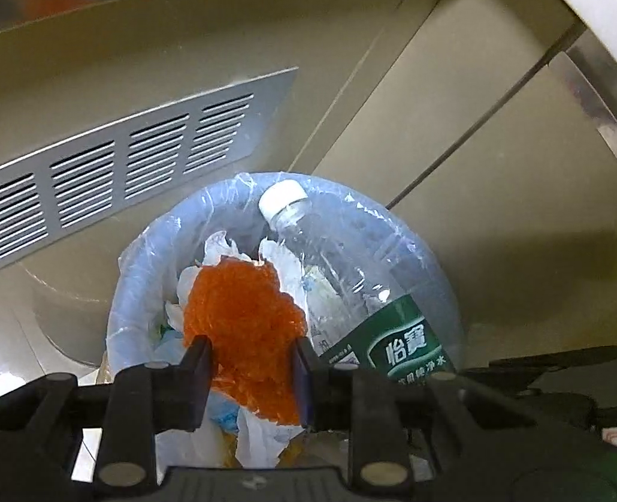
Q1. From the camera's point of view, is the pale blue trash bin located at (140, 277) more than 0.16 m away? Return a boolean.
A1. True

Q2. How do point (175, 400) and the silver vent grille located at (73, 193) compare, which is closer to the camera?
A2. Point (175, 400).

Q3. which one closer to camera, point (16, 370) or point (534, 135)?
A3. Point (534, 135).

